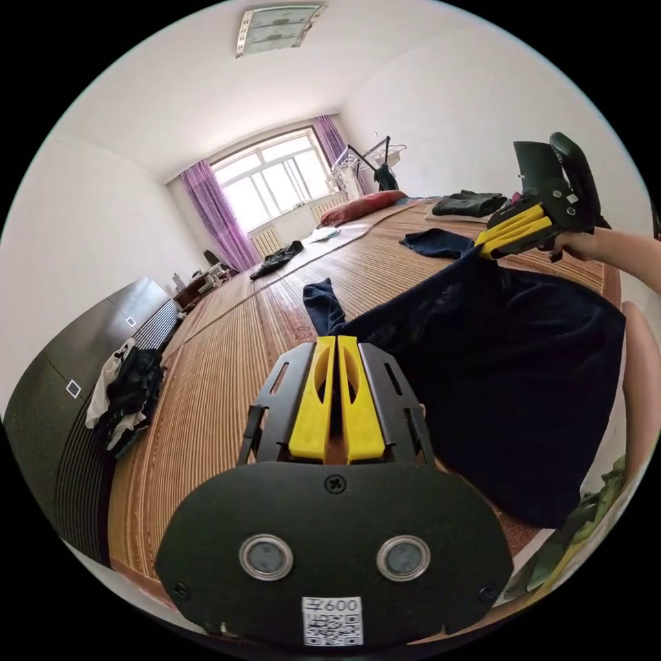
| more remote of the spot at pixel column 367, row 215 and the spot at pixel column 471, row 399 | The spot at pixel column 367, row 215. |
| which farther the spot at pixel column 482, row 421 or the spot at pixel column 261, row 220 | The spot at pixel column 261, row 220. |
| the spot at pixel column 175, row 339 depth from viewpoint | 1.38 metres. |
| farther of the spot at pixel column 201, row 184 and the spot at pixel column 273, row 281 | The spot at pixel column 201, row 184. |
